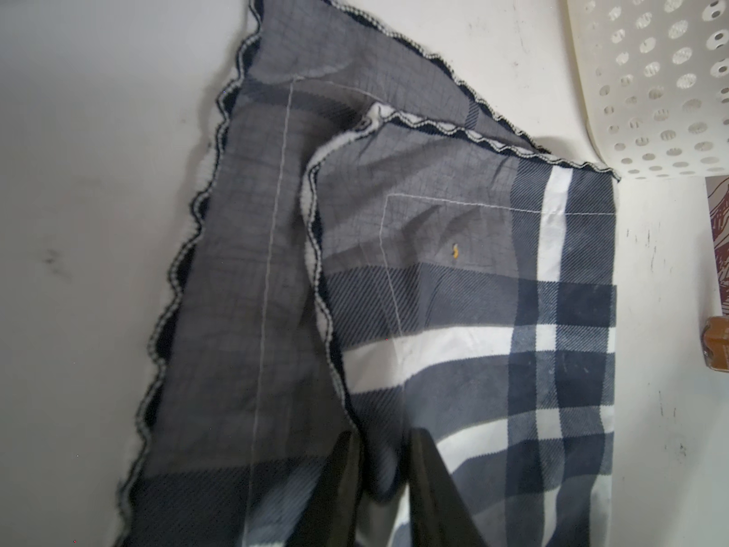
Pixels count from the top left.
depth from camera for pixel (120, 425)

0.080 meters

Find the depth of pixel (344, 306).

0.096 meters

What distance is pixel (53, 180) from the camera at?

0.075 meters

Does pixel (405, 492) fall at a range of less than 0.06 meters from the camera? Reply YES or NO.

NO

